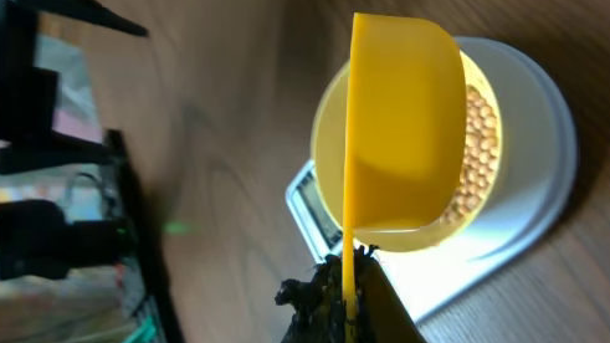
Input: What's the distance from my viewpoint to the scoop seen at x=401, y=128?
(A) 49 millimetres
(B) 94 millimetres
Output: (B)
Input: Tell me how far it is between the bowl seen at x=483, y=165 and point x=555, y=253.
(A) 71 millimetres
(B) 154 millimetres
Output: (A)
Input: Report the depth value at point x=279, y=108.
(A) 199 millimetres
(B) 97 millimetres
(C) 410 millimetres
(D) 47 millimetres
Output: (C)
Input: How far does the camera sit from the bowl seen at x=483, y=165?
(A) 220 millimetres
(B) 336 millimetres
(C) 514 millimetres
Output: (A)
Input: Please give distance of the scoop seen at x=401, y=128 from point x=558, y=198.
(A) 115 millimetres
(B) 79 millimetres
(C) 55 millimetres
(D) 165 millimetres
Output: (D)
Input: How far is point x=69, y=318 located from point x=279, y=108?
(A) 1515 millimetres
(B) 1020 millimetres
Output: (A)
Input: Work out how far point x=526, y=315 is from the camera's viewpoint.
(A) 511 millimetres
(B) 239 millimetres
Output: (B)
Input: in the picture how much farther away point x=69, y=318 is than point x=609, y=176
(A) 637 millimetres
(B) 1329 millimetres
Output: (B)
